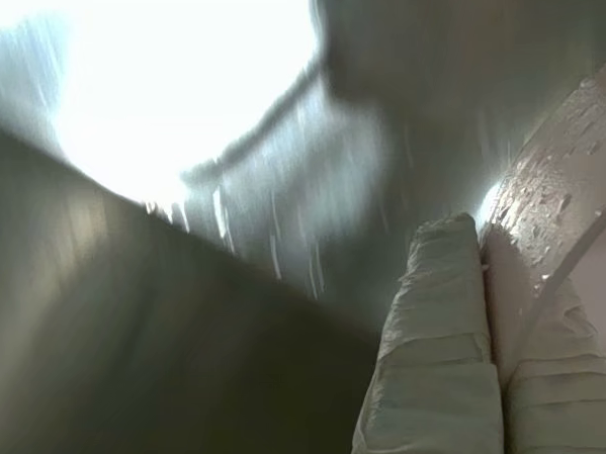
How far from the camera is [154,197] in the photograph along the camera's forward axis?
29.4cm

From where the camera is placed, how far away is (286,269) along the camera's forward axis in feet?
1.001

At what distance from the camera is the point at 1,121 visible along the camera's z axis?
0.926 ft

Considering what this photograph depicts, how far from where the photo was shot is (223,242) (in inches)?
11.81

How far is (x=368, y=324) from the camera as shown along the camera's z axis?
1.022 feet

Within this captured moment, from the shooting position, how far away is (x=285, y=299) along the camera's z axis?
0.304m

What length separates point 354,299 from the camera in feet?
1.020

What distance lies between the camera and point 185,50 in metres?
0.276

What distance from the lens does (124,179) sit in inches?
11.48
